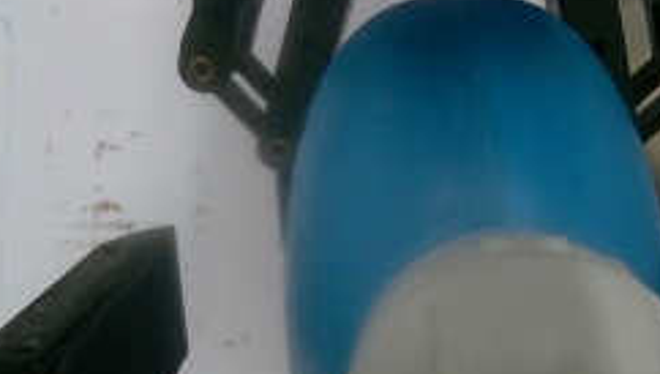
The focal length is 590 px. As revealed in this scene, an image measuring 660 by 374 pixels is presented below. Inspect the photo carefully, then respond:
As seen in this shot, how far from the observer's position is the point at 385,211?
60 millimetres

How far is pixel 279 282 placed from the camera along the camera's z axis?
329 mm

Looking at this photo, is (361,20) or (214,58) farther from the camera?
(361,20)

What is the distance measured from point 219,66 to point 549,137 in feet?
0.200

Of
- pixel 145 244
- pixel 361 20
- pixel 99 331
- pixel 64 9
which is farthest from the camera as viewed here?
pixel 64 9

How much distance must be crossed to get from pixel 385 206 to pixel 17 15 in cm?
36.2

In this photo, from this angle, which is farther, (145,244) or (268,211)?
(268,211)

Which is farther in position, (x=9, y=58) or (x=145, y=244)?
(x=9, y=58)

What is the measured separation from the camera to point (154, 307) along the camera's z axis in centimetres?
10.7

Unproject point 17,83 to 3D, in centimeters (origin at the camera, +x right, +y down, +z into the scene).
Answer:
(-18.0, -5.9, 35.4)

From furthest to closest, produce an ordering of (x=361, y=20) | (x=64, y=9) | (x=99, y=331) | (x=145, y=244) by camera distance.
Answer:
1. (x=64, y=9)
2. (x=361, y=20)
3. (x=145, y=244)
4. (x=99, y=331)

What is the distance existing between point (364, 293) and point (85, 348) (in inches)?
1.81

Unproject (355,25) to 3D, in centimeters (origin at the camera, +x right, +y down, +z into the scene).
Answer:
(1.5, -8.8, 32.9)

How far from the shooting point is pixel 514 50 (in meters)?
0.069

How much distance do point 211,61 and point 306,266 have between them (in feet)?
0.136

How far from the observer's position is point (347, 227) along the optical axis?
0.210ft

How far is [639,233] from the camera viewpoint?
62mm

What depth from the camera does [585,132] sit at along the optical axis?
62 mm

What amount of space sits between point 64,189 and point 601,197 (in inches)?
13.36

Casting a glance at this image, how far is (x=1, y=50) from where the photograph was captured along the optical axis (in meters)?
0.356

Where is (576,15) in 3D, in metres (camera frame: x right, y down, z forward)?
(0.039, -0.027, 0.092)

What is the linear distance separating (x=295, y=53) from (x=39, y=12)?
0.309 metres

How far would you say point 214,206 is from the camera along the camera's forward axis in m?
0.336
